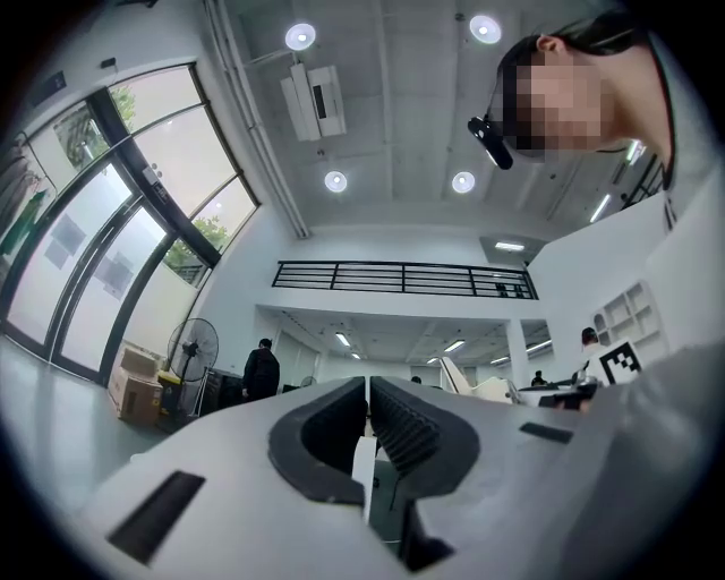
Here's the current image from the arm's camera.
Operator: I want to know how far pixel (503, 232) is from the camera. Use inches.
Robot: 147.0 in
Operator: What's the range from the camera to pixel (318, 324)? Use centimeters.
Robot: 466.8 cm
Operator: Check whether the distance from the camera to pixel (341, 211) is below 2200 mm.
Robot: no
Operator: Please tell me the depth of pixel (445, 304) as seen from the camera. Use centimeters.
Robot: 295.2 cm
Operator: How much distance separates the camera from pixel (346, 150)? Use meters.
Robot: 3.673 m
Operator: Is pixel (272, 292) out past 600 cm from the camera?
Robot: no
